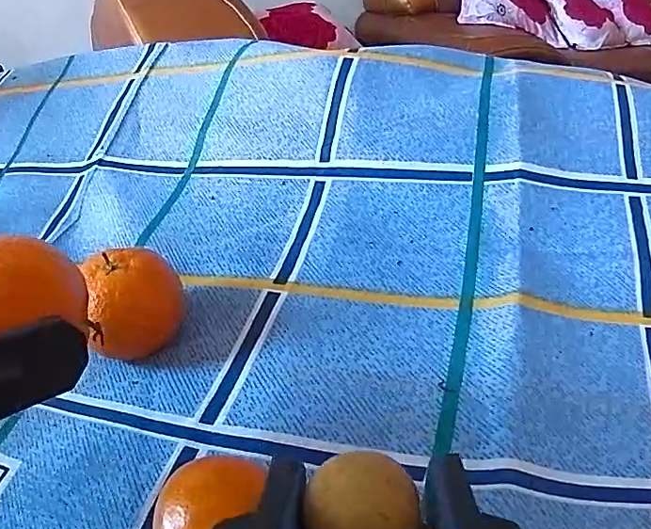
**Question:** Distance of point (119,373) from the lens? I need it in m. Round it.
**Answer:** 0.21m

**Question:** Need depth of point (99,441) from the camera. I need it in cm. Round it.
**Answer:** 18cm

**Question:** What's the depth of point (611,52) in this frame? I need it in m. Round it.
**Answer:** 2.10m

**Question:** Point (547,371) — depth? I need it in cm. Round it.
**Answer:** 19cm

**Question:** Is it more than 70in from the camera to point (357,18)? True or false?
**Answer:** true

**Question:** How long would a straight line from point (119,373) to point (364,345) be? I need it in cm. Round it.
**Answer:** 9cm

